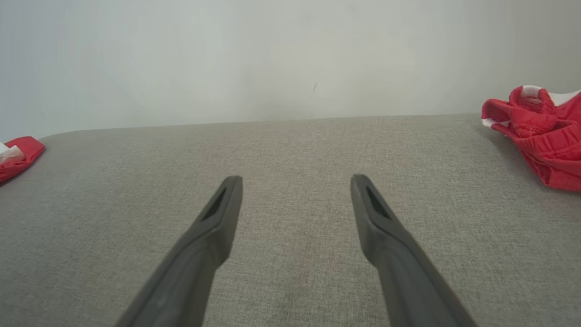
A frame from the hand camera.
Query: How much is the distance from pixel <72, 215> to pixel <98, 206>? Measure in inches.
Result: It comes to 1.0 inches.
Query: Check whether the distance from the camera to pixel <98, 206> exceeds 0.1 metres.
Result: Yep
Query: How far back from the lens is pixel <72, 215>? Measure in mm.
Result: Depth: 268 millimetres.
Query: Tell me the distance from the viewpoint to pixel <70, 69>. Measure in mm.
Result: That's 642 millimetres.
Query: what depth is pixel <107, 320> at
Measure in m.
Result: 0.173 metres or so.
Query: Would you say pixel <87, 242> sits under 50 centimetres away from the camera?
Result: Yep
